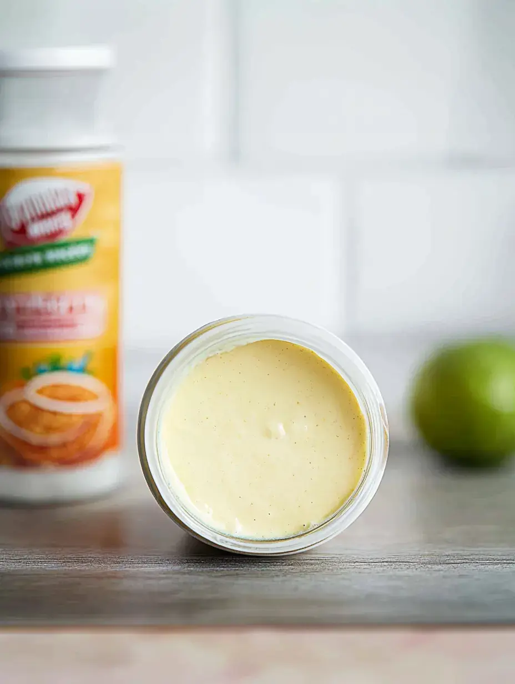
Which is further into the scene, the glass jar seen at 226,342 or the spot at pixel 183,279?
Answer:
the spot at pixel 183,279
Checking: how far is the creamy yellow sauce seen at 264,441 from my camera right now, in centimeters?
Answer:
43.8 cm
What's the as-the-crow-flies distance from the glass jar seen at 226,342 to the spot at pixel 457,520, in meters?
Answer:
0.111 m
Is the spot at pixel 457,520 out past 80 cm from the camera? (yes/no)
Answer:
no
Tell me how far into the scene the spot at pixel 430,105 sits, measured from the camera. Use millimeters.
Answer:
605 mm
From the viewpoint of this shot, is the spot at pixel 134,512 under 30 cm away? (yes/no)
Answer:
no
